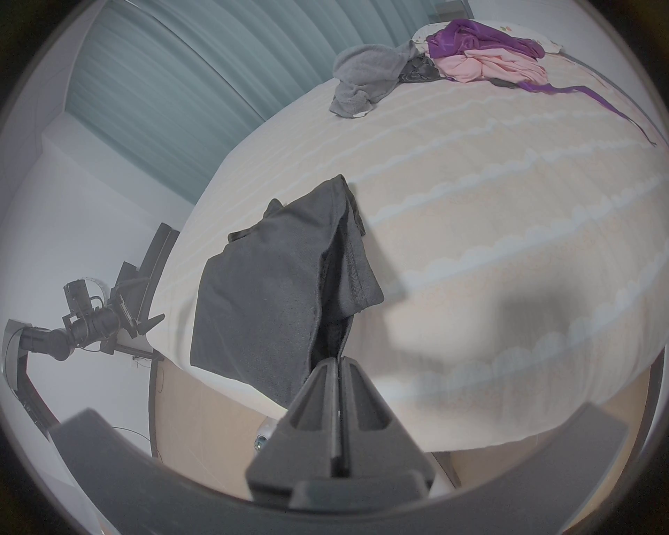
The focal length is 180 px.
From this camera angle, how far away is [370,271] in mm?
136

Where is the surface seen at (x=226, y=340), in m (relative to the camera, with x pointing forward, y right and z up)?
(0.181, -0.124, -0.083)

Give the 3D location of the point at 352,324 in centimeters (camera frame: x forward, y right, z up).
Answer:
(14.0, 1.4, -4.5)

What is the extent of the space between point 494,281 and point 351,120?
37.8 centimetres

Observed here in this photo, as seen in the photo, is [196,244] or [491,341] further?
[196,244]

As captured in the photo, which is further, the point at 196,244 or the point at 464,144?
the point at 196,244

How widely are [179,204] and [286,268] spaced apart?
2786mm

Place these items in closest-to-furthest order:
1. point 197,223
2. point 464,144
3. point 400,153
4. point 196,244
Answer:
point 464,144 < point 400,153 < point 196,244 < point 197,223

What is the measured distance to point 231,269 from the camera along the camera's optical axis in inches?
9.15

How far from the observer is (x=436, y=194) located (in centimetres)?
15.0

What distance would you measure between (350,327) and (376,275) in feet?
0.160

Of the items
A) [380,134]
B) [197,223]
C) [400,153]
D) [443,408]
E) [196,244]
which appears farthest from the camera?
[197,223]

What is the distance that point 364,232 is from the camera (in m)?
0.174

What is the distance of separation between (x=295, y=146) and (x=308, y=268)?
15.03 inches

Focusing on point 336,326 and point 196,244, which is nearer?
point 336,326

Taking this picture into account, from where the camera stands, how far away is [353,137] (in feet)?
0.877

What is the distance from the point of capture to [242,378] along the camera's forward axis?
155mm

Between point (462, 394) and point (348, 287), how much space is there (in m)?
0.109

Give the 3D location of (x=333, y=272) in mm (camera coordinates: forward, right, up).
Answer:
(146, 0, -4)

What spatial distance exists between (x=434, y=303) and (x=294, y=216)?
0.163m

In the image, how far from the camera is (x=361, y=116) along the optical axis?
0.291 meters

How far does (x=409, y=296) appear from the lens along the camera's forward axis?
0.130m

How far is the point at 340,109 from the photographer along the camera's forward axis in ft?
0.997
